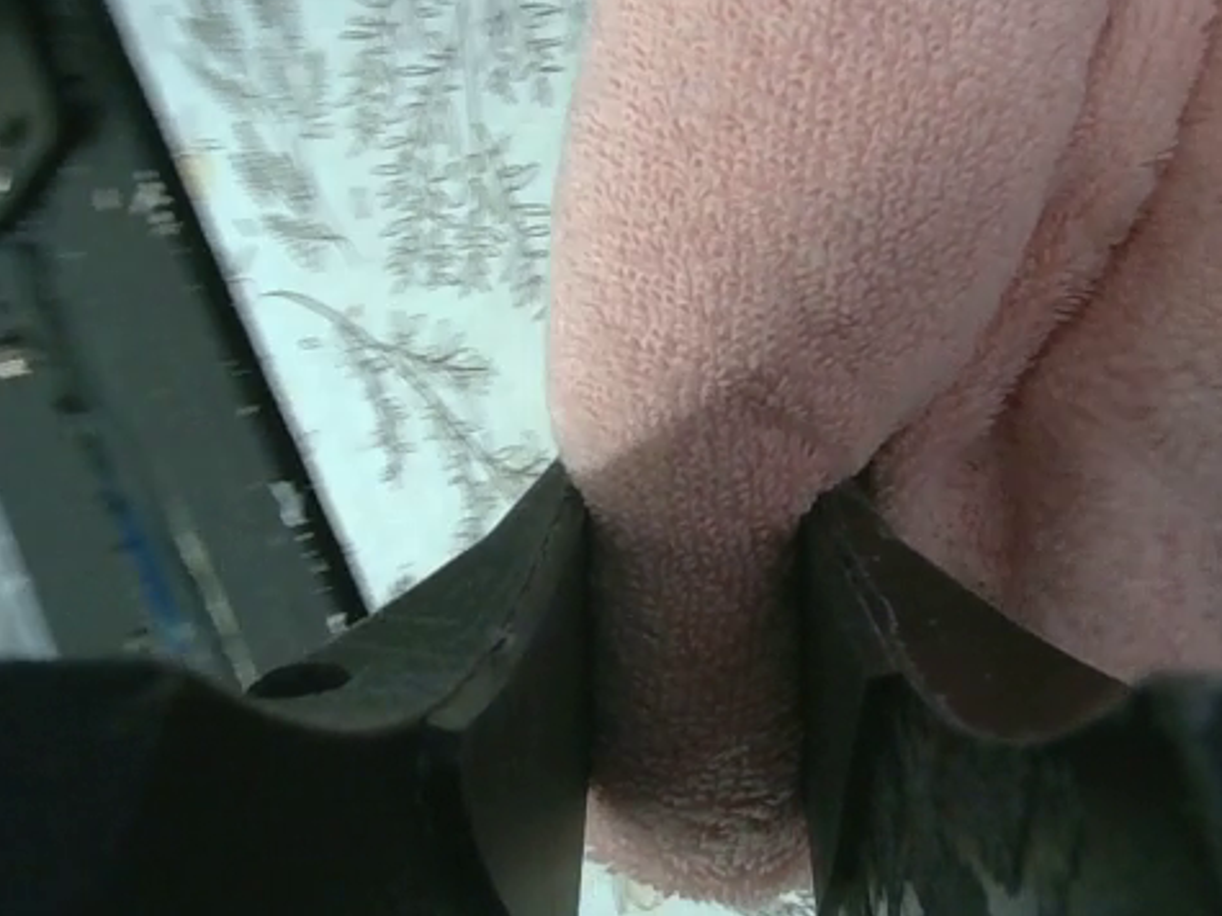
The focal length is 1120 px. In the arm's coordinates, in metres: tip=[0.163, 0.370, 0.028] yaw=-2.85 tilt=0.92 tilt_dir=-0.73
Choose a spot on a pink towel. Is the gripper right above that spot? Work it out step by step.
Pink towel: pixel (1174, 181)
Going straight down, the gripper lands at: (796, 433)
Error right in the picture ≈ 0.056 m
Error up in the picture ≈ 0.038 m
Picture right, in the arm's axes = (cos(yaw), sin(yaw)) = (cos(-2.85), sin(-2.85)) = (-0.958, -0.287)
Picture up, in the arm's axes = (-sin(yaw), cos(yaw)) = (0.287, -0.958)
Move = error right × picture right + error up × picture up = 0.056 × (-0.958, -0.287) + 0.038 × (0.287, -0.958) = (-0.043, -0.052) m
Goal = tip + move = (0.163, 0.370) + (-0.043, -0.052) = (0.120, 0.318) m
Length of the move = √((-0.043)² + (-0.052)²) = 0.067 m
Lined up (within 0.02 m)? 0.067 ≥ 0.02, so no
